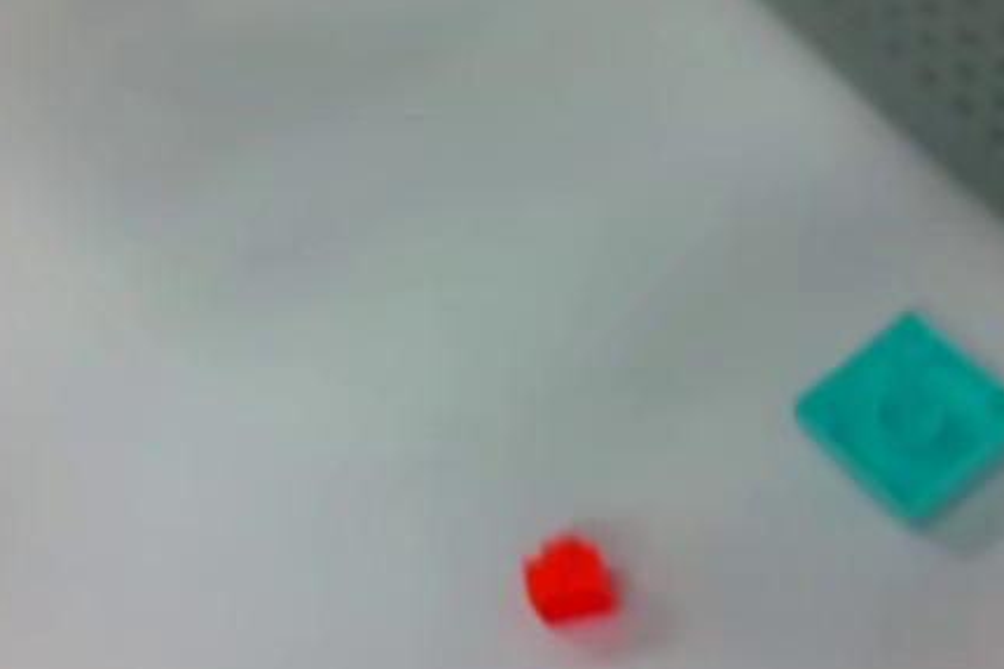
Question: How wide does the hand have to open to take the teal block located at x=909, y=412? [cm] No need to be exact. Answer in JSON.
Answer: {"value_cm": 3}

